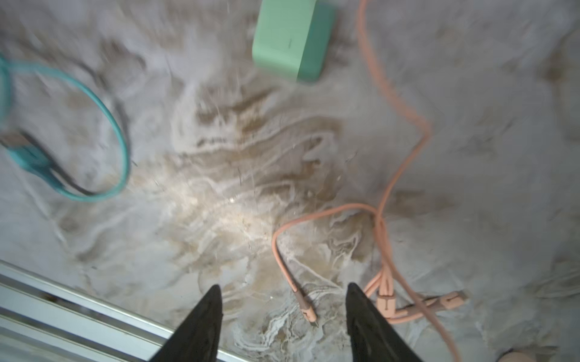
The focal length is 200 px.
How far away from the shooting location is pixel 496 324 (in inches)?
7.79

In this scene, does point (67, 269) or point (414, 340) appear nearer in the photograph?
point (67, 269)

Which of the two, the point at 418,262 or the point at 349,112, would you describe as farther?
the point at 418,262

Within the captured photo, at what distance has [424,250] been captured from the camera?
0.594ft

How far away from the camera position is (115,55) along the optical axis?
0.145 meters

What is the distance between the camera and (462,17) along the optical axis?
0.490 ft

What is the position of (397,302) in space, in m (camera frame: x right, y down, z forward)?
(0.105, 0.107, 0.190)

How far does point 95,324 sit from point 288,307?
0.175 meters

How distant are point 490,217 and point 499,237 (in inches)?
0.87

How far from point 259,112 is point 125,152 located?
4.13 inches

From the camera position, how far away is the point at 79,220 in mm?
165

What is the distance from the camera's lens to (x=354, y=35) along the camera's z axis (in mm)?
148

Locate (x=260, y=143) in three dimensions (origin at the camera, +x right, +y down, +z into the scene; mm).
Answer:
(-20, -27, 160)

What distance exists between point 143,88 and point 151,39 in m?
0.032

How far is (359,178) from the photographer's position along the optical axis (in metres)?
0.167

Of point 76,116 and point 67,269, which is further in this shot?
point 67,269

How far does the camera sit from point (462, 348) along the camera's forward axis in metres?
0.201

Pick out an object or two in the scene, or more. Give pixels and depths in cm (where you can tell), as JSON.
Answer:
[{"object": "pink multi-head cable", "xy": [409, 160]}, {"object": "green USB adapter", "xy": [289, 38], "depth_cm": 12.3}]
